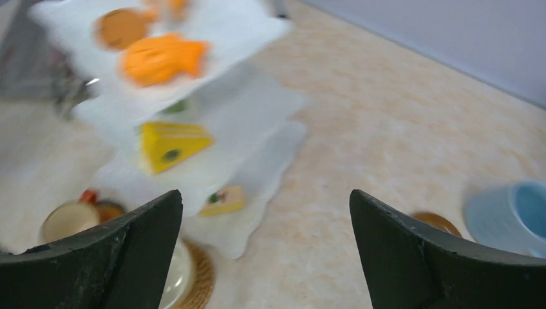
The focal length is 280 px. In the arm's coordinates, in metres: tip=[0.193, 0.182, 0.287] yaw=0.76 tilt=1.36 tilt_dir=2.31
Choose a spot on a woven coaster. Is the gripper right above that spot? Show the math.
Woven coaster: at (203, 266)
Spot straight below the gripper: (248, 263)
Error right in the image ≈ -0.061 m
Error up in the image ≈ -0.007 m
Image right, in the arm's axes = (cos(yaw), sin(yaw)) = (cos(0.76), sin(0.76)) = (0.725, 0.689)
Image up, in the arm's axes = (-sin(yaw), cos(yaw)) = (-0.689, 0.725)
Move = error right · image right + error up · image up = -0.061 · (0.725, 0.689) + (-0.007) · (-0.689, 0.725) = (-0.039, -0.047) m
New position = tip + move = (0.193, 0.182) + (-0.039, -0.047) = (0.154, 0.135) m
Distance to move = √((-0.039)² + (-0.047)²) = 0.061 m
Lined up (within 0.02 m)? 0.061 ≥ 0.02, so no
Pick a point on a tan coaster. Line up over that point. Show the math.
Tan coaster: at (122, 26)
Spot straight below the gripper: (248, 263)
Error right in the image ≈ -0.114 m
Error up in the image ≈ 0.140 m
Image right, in the arm's axes = (cos(yaw), sin(yaw)) = (cos(0.76), sin(0.76)) = (0.725, 0.689)
Image up, in the arm's axes = (-sin(yaw), cos(yaw)) = (-0.689, 0.725)
Move = error right · image right + error up · image up = -0.114 · (0.725, 0.689) + 0.140 · (-0.689, 0.725) = (-0.179, 0.023) m
New position = tip + move = (0.193, 0.182) + (-0.179, 0.023) = (0.014, 0.205) m
Distance to move = √((-0.179)² + 0.023²) = 0.180 m
Lined up to begin with (within 0.02 m)? 0.180 ≥ 0.02, so no
